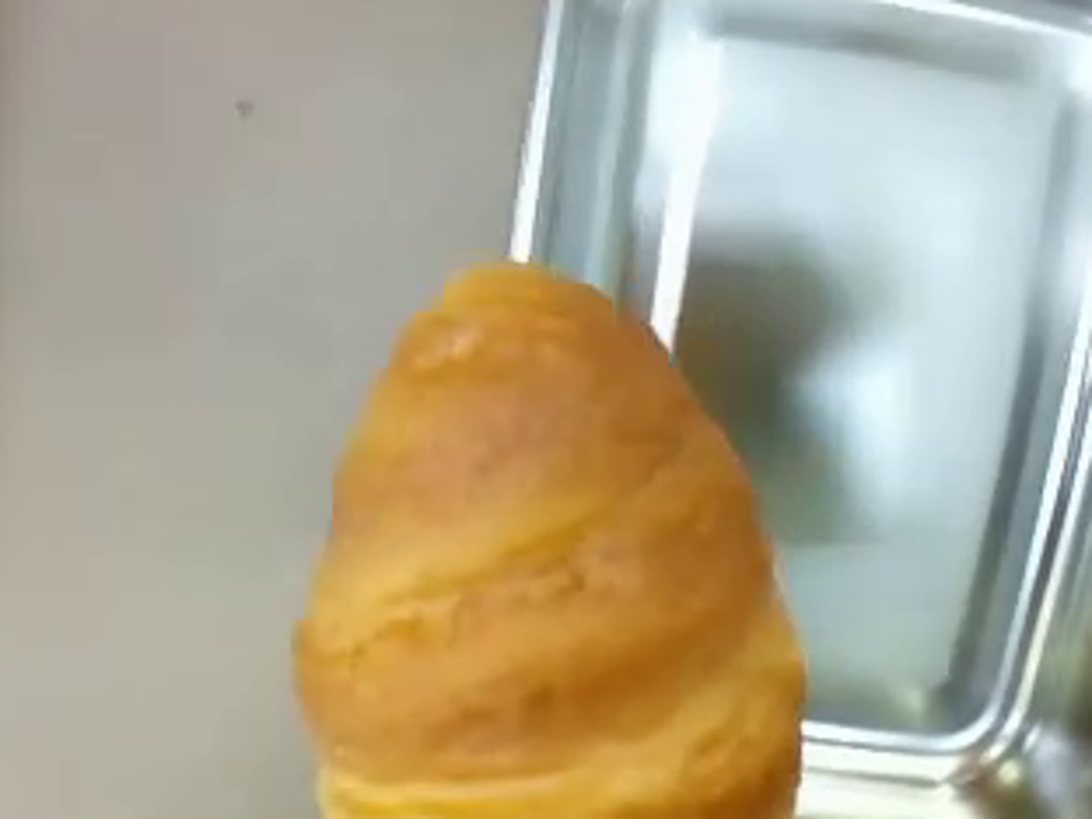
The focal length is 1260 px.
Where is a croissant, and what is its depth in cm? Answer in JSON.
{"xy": [554, 722], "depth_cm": 9.9}
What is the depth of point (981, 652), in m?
0.26
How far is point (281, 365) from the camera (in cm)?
26.0
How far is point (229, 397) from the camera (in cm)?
26.3
